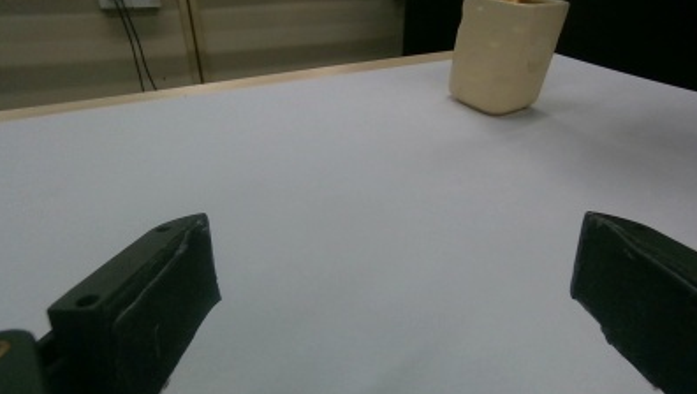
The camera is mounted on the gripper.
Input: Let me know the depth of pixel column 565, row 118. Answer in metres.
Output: The camera is 0.41 m from pixel column 565, row 118.
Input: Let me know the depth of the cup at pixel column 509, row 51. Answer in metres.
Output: 0.36 m, roughly.
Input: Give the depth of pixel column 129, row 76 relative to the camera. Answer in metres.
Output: It's roughly 1.32 m from the lens.
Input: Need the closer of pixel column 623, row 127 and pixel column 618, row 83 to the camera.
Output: Pretty sure it's pixel column 623, row 127.
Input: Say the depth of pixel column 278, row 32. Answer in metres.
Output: Depth: 1.54 m.
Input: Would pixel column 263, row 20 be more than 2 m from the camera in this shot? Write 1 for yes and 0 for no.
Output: 0
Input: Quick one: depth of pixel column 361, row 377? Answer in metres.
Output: Around 0.16 m.
